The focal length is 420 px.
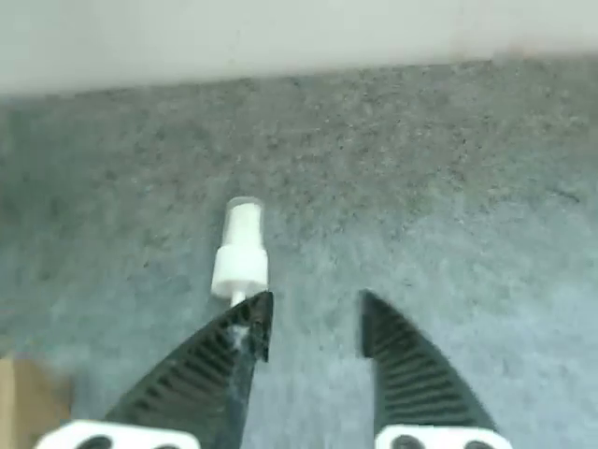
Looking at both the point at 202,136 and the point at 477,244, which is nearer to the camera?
the point at 477,244

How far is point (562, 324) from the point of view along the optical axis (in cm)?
18.8

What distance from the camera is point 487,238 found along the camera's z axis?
207 millimetres

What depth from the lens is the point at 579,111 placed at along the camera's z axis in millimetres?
246

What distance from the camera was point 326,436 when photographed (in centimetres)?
16.5

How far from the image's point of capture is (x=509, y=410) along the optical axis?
0.170m

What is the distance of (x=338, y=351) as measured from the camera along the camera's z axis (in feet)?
0.593

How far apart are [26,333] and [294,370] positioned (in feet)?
0.380

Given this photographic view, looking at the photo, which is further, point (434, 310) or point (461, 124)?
point (461, 124)

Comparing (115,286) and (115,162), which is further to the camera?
(115,162)

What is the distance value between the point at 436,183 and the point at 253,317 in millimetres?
145

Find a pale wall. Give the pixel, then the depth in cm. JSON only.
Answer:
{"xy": [299, 38], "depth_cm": 24.4}

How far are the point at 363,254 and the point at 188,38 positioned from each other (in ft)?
0.498

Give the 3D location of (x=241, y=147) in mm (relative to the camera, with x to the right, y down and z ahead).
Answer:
(-37, -42, 227)

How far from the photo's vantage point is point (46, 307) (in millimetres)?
186

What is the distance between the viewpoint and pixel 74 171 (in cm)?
21.8

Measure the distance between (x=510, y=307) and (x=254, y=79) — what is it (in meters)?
0.185

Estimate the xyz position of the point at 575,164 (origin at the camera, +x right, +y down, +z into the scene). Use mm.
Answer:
(144, -33, 229)
